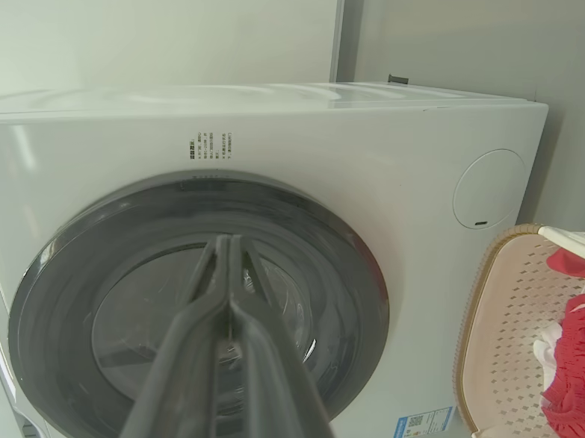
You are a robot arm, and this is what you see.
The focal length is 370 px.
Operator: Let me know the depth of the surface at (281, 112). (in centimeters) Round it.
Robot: 42 centimeters, roughly.
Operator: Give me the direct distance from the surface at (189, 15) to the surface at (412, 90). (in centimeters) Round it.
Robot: Best guess: 59 centimeters.
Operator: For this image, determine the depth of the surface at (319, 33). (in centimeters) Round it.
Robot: 98 centimeters from the camera.
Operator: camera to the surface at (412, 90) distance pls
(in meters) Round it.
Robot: 0.62 meters, roughly.
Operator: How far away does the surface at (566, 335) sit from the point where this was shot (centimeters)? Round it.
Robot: That's 45 centimeters.
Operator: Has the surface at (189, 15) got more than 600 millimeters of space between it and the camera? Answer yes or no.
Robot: Yes.
